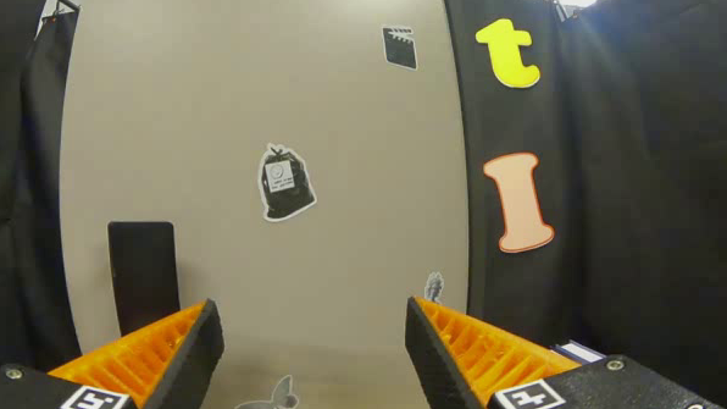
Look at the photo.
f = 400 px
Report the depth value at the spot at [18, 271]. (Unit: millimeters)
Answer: 645 mm
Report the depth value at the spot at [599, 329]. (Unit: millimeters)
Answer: 887 mm
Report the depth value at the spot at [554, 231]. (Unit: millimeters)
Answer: 927 mm
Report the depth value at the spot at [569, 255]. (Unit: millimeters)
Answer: 934 mm
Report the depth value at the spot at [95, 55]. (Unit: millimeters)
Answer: 142 mm
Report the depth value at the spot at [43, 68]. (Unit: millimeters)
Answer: 689 mm
